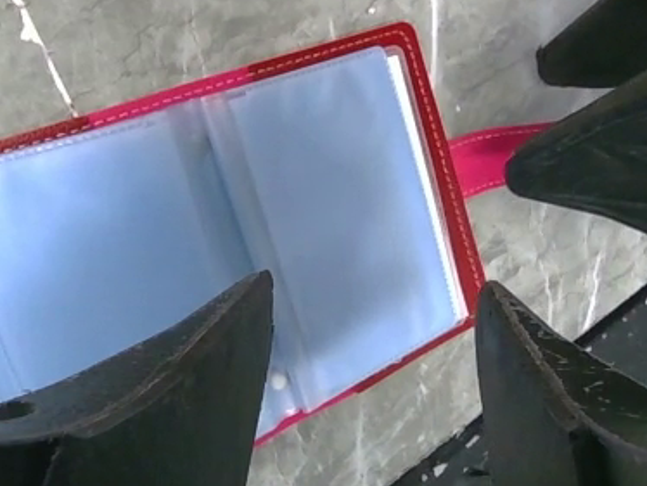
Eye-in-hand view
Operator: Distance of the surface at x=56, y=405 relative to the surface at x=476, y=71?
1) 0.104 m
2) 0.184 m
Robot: 2
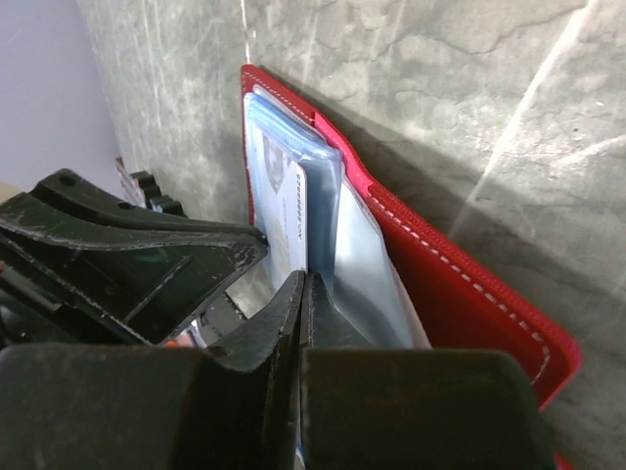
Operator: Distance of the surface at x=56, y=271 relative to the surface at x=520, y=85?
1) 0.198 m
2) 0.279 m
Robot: 1
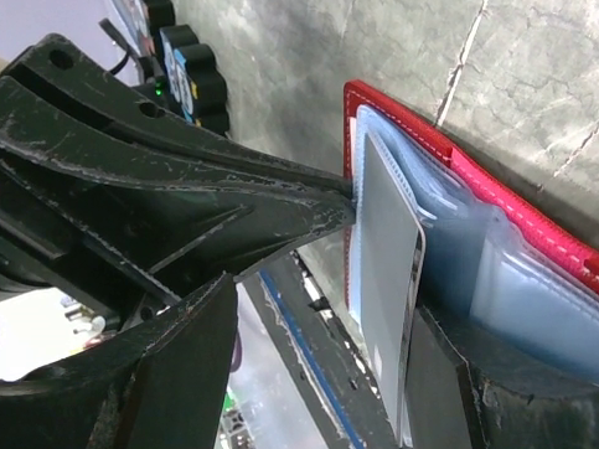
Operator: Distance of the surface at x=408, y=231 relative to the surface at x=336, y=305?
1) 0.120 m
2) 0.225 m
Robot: 1
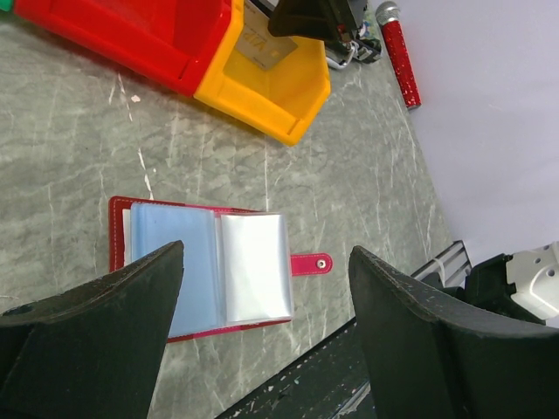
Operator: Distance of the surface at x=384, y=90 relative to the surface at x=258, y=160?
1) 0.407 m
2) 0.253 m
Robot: 1
